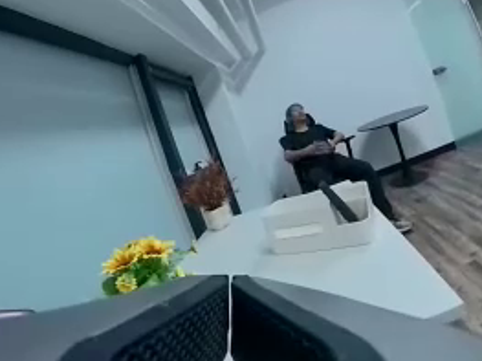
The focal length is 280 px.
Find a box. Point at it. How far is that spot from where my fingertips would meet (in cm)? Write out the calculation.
Where the fingertips would meet: at (217, 271), depth: about 10.7 cm
Box: at (301, 224), depth: about 61.0 cm
Ahead = object depth - fingertip depth = 61.0 - 10.7 = 50.3 cm
Right of the fingertips: about 16.1 cm
Down from the fingertips: about 13.7 cm
Straight-line distance = sqrt(ahead^2 + right^2 + down^2) = sqrt(50.3^2 + 16.1^2 + 13.7^2) = 54.6 cm
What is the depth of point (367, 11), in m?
3.122
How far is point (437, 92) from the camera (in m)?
2.976
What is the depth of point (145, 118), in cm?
168.9
